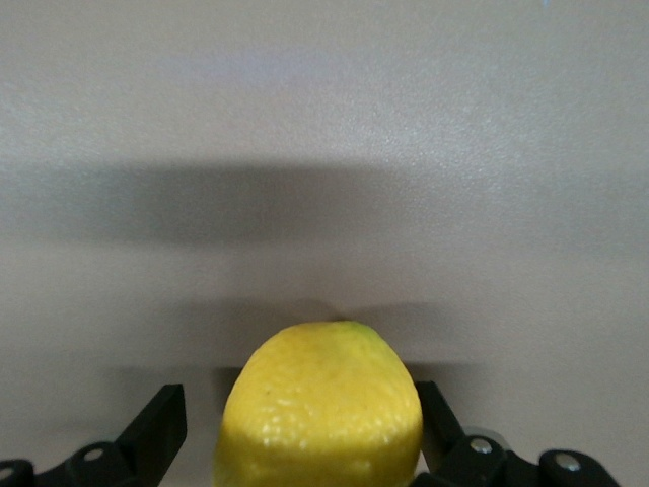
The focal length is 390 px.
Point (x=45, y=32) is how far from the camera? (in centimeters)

13.5 centimeters.

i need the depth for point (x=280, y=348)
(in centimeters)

12.9 centimeters.

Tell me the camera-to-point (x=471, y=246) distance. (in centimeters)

14.4 centimeters.

